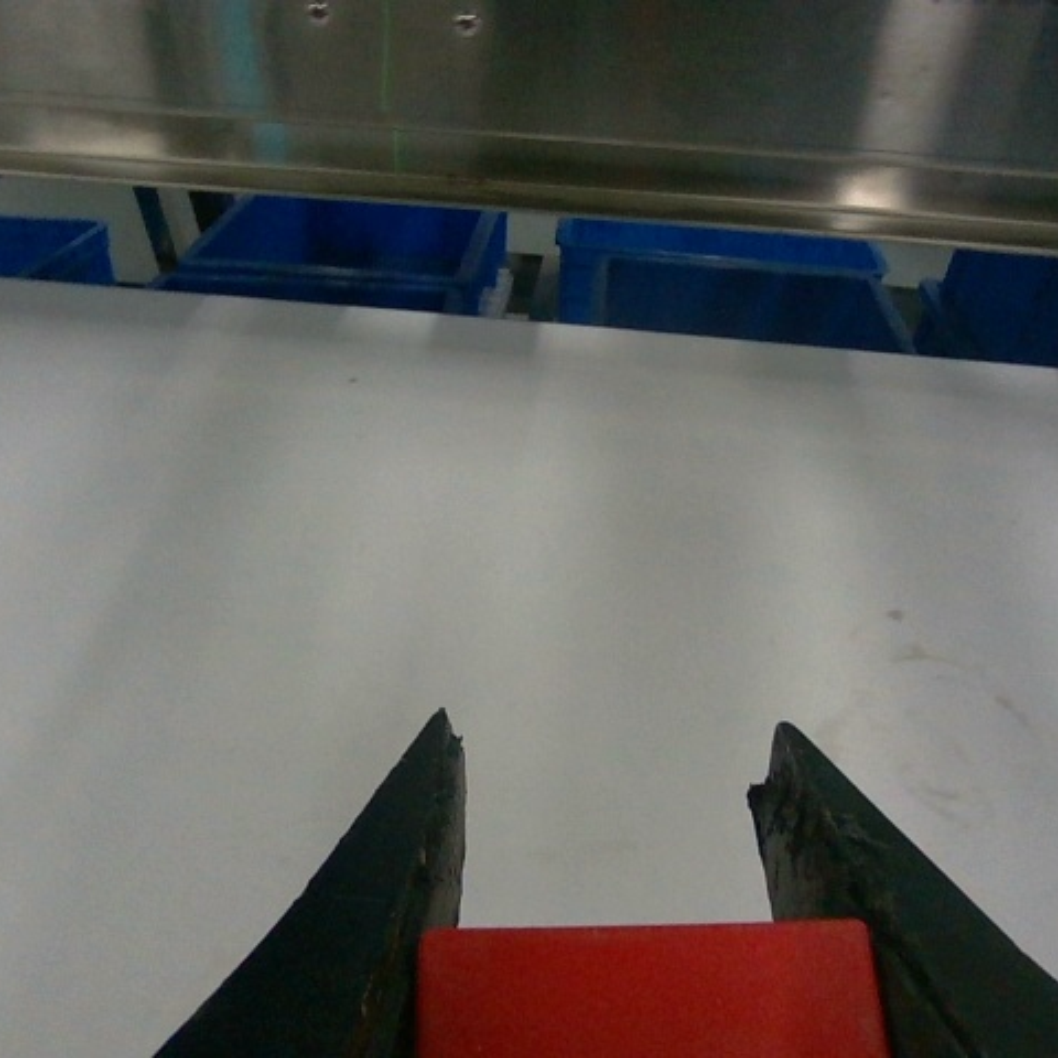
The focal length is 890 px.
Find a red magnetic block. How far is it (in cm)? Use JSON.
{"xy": [785, 990], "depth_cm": 6.7}
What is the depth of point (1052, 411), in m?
0.43
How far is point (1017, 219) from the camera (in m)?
0.37
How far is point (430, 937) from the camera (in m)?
0.07
